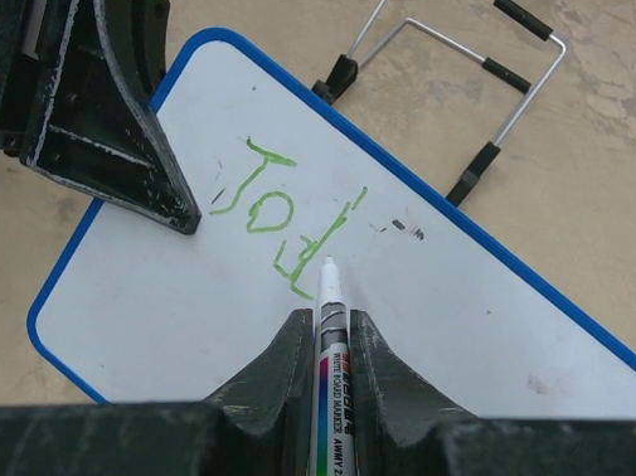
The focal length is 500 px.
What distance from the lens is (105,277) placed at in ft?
0.819

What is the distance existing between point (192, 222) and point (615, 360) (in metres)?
0.189

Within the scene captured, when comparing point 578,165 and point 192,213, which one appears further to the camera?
point 578,165

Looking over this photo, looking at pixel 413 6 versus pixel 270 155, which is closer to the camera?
pixel 270 155

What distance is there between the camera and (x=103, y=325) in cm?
24.9

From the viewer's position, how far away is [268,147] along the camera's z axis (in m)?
0.223

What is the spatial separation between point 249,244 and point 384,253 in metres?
0.062

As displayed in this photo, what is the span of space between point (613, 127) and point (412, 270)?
392 millimetres

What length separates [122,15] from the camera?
0.233m

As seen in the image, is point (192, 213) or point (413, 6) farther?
point (413, 6)

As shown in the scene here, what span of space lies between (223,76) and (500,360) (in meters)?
0.173

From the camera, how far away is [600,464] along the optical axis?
3.2 centimetres

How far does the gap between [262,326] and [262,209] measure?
5.3 centimetres

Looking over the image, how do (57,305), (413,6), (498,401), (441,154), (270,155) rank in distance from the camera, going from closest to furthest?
(498,401) < (270,155) < (57,305) < (441,154) < (413,6)

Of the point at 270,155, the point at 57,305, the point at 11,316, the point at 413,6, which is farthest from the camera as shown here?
the point at 413,6

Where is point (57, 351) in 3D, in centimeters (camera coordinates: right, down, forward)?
(-13.4, 5.9, 25.6)

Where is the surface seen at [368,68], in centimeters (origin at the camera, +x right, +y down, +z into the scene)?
(5.0, -16.6, 49.3)

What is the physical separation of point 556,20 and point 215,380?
52.8cm

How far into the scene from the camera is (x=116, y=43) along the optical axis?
0.752 feet

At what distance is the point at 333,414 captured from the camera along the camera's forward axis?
108 millimetres

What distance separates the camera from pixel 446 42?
51.1 cm

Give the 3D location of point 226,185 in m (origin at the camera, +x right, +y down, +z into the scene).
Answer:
(-0.042, -0.024, 0.230)

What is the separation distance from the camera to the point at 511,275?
0.641ft
